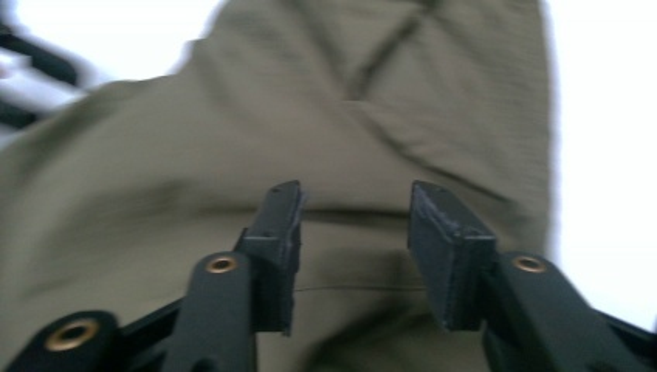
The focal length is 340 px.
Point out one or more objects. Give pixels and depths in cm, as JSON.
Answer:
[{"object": "flat cloth", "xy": [310, 140], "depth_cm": 19.0}]

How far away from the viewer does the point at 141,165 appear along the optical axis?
18.7cm

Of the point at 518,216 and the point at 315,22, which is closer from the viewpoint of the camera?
the point at 518,216

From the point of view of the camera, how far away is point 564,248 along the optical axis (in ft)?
0.56

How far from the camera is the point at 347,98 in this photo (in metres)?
0.20

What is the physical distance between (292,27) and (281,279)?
192mm

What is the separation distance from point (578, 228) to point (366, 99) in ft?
0.44

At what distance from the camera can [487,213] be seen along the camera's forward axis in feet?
0.57

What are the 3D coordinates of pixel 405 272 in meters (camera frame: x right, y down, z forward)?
(0.035, 0.039, 0.154)

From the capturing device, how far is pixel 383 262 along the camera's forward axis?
15.8 centimetres

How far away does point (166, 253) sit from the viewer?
17.6cm

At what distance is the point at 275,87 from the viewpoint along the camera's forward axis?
8.08 inches

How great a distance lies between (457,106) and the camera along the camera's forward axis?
19.8 cm

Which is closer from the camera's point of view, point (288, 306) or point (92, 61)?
point (288, 306)

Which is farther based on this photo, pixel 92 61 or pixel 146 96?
pixel 92 61

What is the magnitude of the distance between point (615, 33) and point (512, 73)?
0.325 ft

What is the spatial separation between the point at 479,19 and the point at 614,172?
12.6 cm

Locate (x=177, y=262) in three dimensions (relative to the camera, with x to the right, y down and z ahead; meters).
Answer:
(-0.078, 0.040, 0.174)
